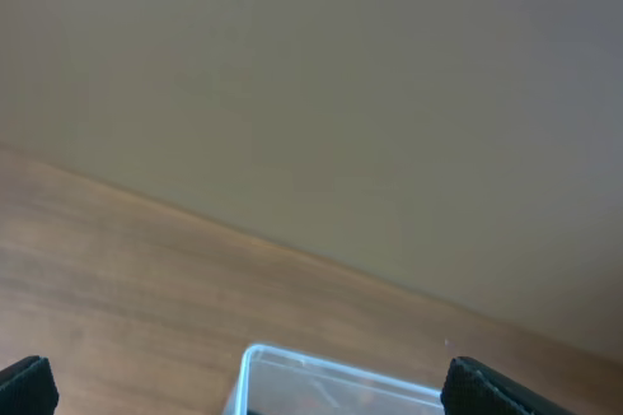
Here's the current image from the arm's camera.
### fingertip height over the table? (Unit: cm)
30.0 centimetres

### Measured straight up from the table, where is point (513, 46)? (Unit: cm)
39.7 centimetres

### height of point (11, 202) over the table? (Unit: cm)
0.0 centimetres

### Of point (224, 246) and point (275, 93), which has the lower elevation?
point (224, 246)

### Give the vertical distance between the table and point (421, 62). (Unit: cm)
33.8 centimetres

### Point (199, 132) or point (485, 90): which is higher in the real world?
point (485, 90)

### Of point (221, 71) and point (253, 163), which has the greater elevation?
point (221, 71)

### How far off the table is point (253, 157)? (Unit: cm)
12.8 centimetres

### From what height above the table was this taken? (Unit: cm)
37.7 centimetres

